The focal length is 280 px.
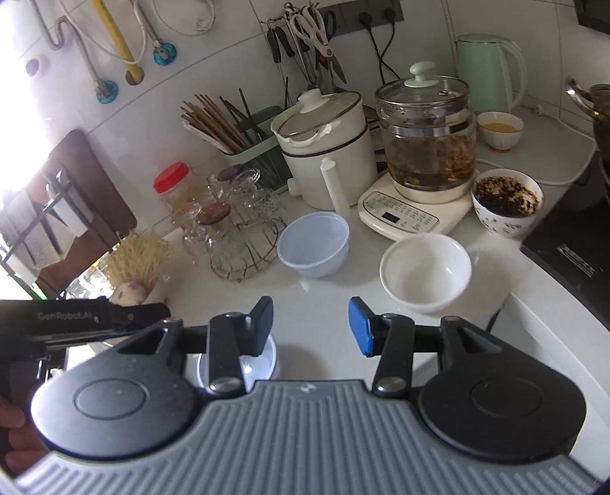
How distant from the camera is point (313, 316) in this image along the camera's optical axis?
0.39 meters

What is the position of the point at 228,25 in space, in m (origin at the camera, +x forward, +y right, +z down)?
(0.487, -0.180, -0.474)

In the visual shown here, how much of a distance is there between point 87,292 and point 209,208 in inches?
20.05

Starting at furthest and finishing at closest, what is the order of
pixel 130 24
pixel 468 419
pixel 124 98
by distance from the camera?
pixel 124 98 > pixel 130 24 > pixel 468 419

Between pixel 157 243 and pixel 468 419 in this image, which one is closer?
pixel 468 419

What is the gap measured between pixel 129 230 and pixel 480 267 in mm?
716

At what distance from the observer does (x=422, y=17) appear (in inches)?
24.40

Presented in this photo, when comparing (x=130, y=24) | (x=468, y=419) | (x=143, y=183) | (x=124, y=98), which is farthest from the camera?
(x=143, y=183)

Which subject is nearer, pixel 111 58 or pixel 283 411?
pixel 283 411

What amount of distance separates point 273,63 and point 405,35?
1.352 feet

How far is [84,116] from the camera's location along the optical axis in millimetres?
454

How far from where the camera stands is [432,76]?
0.34 metres

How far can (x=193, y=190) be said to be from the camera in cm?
59.1

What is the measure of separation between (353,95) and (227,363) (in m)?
0.49

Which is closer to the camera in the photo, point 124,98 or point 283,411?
point 283,411

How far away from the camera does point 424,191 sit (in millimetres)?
407

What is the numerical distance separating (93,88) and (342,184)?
1.960 feet

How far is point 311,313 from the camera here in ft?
1.31

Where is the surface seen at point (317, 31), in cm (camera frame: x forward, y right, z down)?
(46.3, 1.8, -41.3)

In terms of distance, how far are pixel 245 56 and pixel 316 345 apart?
612 millimetres

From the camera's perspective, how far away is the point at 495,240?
1.213 feet

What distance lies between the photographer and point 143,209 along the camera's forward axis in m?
0.64

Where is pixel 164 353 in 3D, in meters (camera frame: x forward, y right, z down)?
(0.065, -0.040, 0.033)
